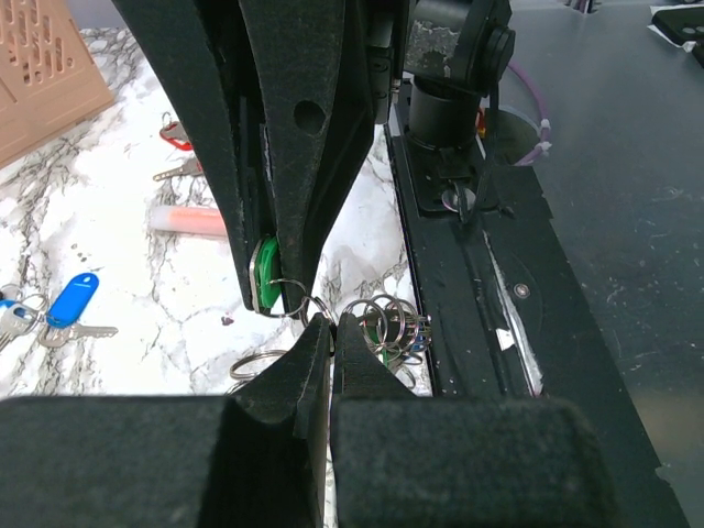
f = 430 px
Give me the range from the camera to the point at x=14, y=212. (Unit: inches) 14.7 in
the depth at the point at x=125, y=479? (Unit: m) 0.030 m
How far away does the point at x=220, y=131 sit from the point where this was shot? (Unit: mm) 113 mm
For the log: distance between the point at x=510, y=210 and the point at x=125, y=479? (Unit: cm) 37.8 cm
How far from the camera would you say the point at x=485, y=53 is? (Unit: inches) 12.2 in
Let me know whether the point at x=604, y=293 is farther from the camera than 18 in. no
